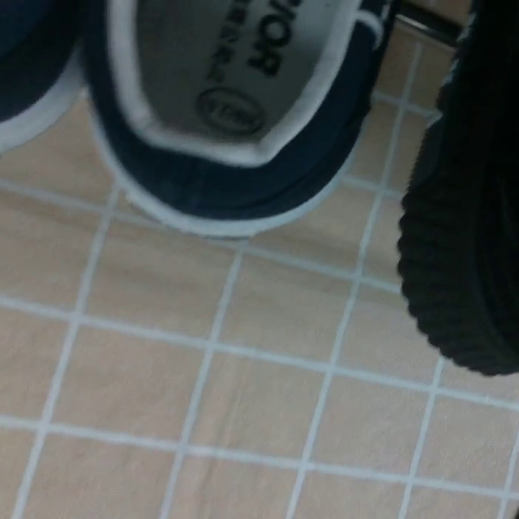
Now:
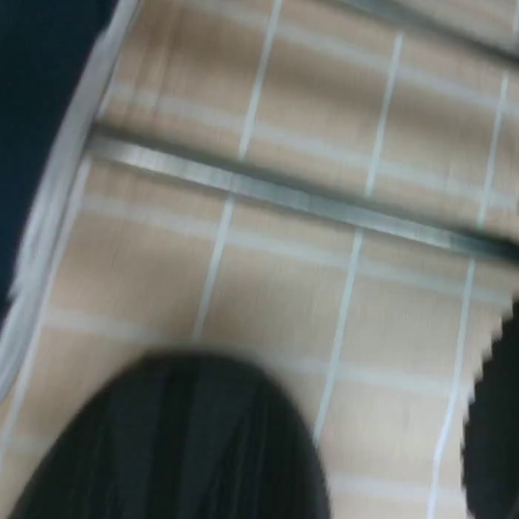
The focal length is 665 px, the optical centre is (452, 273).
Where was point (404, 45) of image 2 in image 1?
out of view
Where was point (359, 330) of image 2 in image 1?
hidden
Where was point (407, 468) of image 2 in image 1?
out of view
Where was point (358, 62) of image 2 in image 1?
out of view
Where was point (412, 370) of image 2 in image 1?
out of view
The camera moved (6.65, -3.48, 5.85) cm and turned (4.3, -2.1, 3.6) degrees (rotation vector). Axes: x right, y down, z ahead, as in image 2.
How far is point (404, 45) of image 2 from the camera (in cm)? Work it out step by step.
Match in image 1: out of view, so can't triangulate
Depth by eye ≈ 27.1 cm
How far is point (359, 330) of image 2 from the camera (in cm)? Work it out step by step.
Match in image 1: hidden, so can't triangulate
Depth by eye ≈ 25.1 cm
